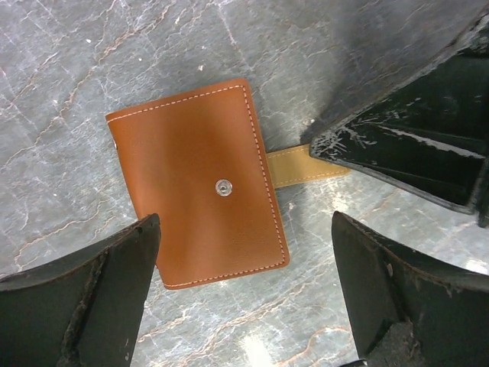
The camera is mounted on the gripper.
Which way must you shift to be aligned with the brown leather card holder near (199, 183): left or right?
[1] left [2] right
[1] left
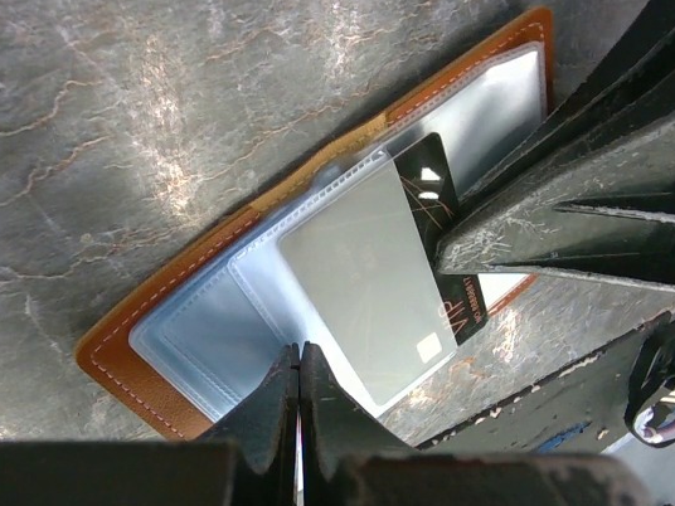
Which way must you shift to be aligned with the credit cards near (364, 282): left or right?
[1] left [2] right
[2] right
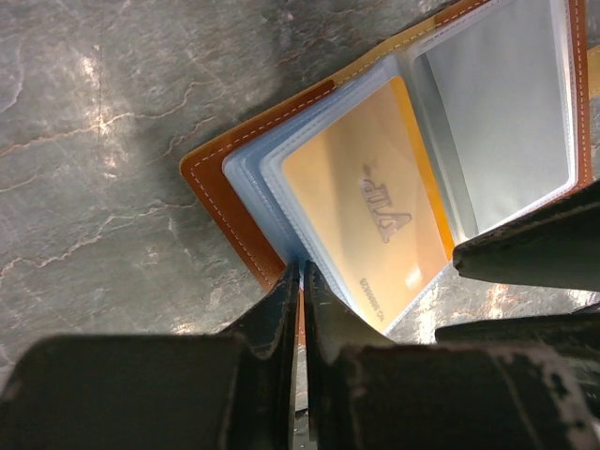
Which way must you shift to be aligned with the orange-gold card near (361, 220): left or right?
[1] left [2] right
[2] right
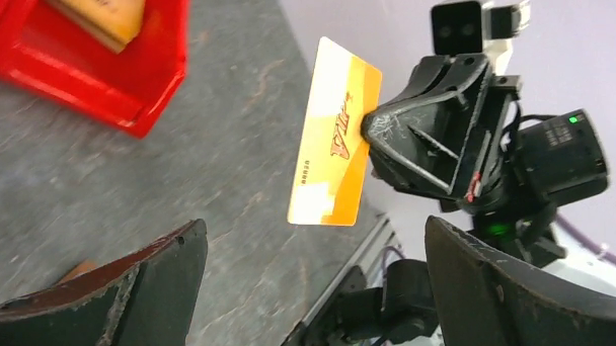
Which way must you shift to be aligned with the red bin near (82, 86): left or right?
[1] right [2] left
[2] left
